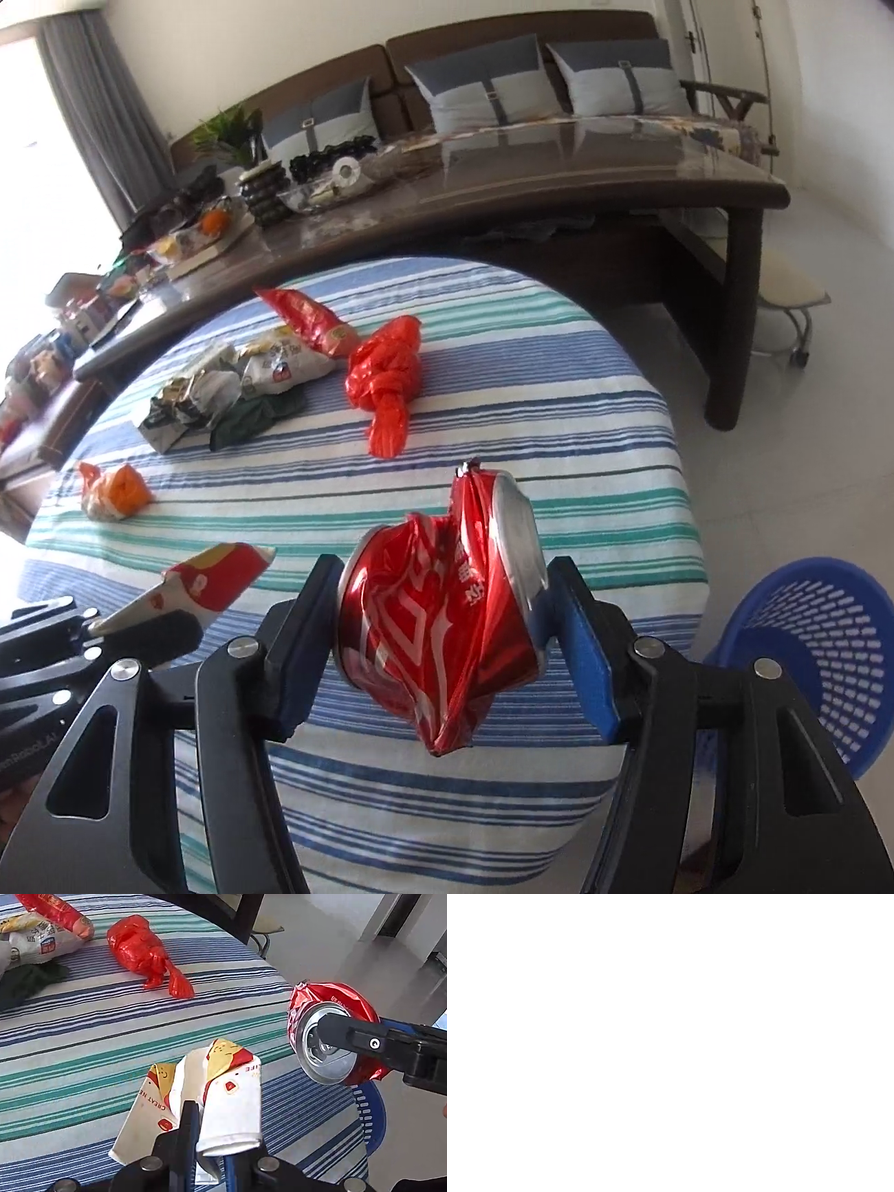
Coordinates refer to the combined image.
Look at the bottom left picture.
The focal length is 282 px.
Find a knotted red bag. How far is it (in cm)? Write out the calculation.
Pixel: (140, 951)
Opposite edges: (134, 973), (166, 951)
Span in pixels = sqrt((166 - 134)^2 + (973 - 951)^2) = 39 px
Physical span ≈ 3.5 cm
Depth = focal length * physical span / span in pixels = 282 * 3.5 / 39 = 25.3 cm
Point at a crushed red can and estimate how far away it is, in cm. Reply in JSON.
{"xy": [343, 999], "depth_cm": 17.5}
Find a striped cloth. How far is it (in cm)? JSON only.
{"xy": [30, 1130], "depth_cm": 14.2}
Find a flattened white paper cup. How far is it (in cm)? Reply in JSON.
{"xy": [222, 1093], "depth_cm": 10.7}
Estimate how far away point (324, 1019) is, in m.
0.150
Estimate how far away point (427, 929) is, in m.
2.309
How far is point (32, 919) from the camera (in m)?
0.209
